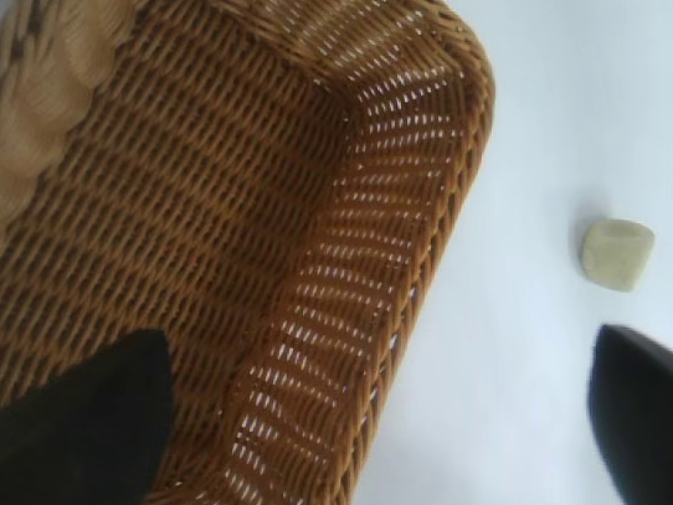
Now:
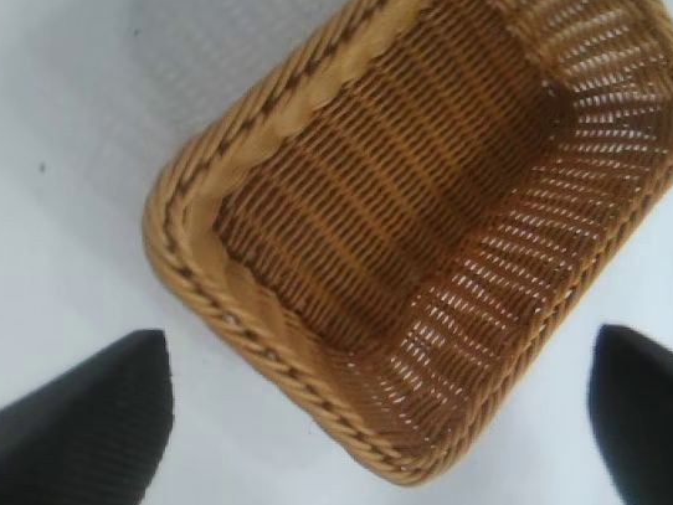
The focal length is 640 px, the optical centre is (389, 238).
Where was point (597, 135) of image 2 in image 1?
[391, 127]
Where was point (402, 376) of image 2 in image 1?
[240, 495]
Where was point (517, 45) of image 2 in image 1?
[266, 48]
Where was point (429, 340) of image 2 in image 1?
[261, 437]
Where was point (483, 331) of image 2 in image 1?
[314, 414]
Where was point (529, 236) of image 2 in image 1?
[342, 274]
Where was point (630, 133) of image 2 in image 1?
[422, 118]
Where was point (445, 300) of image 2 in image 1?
[268, 381]
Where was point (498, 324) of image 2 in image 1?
[328, 400]
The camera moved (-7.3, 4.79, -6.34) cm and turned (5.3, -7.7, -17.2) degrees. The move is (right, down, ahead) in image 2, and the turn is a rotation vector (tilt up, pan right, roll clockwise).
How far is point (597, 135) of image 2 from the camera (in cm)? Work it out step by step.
In image 1: (391, 127)
Lens distortion: small
Without the rotation = (391, 127) rotated by (-5.3, 7.7, 17.2) degrees = (500, 204)
Shift in x = 500 − 597 = -97 px
Pixels from centre = 500 − 389 = 111 px
Depth = (focal length × move right − pixels from centre × move ahead) ÷ shift = (640 × (-7.3) − 111 × (-6.34)) ÷ (-97) = (-4672 − (-703.74)) ÷ (-97) = -3968.26 ÷ (-97) = 40.9 cm
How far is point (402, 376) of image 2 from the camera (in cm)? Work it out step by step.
In image 1: (240, 495)
Lens distortion: small
Without the rotation = (240, 495) rotated by (-5.3, 7.7, 17.2) degrees = (245, 512)
Shift in x = 245 − 402 = -157 px
Pixels from centre = 245 − 389 = -144 px
Depth = (focal length × move right − pixels from centre × move ahead) ÷ shift = (640 × (-7.3) − (-144) × (-6.34)) ÷ (-157) = (-4672 − 912.96) ÷ (-157) = -5584.96 ÷ (-157) = 35.6 cm
